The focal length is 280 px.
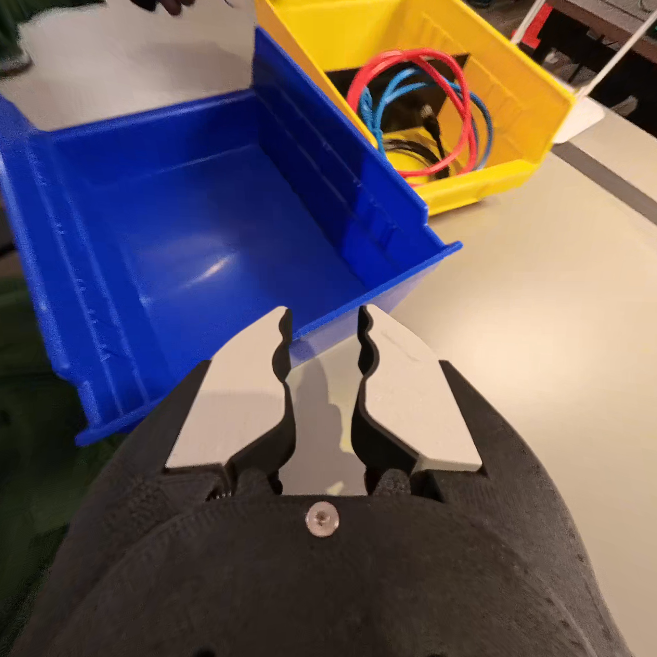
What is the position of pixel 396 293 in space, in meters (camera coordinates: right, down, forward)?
(0.046, -0.024, 0.185)

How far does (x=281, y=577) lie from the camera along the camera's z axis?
1.70 inches

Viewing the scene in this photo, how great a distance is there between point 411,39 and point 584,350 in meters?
0.431

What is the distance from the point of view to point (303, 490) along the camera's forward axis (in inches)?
7.76

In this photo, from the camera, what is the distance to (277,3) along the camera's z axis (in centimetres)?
30.6

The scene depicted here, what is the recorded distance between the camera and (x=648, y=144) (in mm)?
419

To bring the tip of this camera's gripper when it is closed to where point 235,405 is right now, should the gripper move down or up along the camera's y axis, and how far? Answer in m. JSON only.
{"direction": "down", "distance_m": 0.030}

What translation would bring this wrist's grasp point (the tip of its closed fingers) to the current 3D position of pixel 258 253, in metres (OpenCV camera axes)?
(-0.067, -0.066, 0.127)

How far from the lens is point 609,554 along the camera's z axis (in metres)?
0.201

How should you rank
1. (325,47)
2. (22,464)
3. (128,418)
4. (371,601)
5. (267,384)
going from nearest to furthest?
1. (371,601)
2. (267,384)
3. (128,418)
4. (22,464)
5. (325,47)

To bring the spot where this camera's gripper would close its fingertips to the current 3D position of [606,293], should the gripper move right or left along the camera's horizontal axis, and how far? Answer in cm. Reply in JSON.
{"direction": "right", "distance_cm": 30.1}

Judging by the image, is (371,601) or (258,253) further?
(258,253)

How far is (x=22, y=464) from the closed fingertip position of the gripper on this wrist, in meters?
0.286

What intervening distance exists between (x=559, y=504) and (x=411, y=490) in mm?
29

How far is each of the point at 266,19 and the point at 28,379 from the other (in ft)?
1.404

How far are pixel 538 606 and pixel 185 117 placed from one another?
379 millimetres

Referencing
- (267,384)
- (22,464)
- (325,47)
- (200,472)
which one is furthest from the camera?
(325,47)

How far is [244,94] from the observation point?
282 mm

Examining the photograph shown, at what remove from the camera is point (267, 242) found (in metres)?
0.277

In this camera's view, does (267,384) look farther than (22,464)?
No

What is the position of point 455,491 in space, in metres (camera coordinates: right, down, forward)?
(0.027, 0.034, 0.058)

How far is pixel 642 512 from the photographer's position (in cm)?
21.4

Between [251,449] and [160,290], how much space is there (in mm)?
229

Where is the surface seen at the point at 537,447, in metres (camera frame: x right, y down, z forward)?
(0.171, 0.097, 0.226)

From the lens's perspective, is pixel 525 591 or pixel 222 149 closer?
pixel 525 591

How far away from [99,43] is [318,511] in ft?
2.051

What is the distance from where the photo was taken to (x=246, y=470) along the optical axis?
6.1 centimetres
